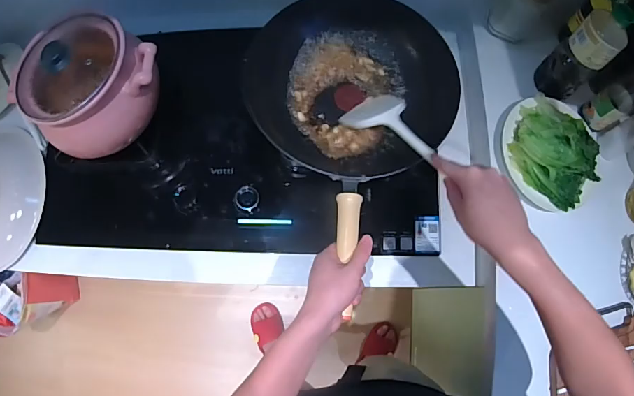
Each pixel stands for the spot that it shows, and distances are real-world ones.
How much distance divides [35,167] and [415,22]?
0.75m

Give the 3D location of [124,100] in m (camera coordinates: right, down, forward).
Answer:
(-0.281, -0.148, 0.583)

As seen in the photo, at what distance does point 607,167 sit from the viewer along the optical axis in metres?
0.66

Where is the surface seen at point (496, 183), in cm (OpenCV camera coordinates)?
(19.0, -1.8, 43.4)

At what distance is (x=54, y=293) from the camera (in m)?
1.25

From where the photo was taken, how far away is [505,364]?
2.006 ft

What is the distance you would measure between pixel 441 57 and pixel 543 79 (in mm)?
228

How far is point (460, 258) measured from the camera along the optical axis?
724 millimetres

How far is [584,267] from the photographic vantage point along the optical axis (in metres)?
0.63

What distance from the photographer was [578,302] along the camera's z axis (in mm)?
366

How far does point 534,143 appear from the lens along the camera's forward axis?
632 mm

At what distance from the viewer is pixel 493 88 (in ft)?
2.32

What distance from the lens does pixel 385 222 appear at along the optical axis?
0.75m

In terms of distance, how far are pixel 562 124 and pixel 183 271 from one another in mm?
692

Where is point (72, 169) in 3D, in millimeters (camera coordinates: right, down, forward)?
(-452, -61, 711)

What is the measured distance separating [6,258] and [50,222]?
0.488 ft

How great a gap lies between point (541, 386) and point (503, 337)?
119 millimetres
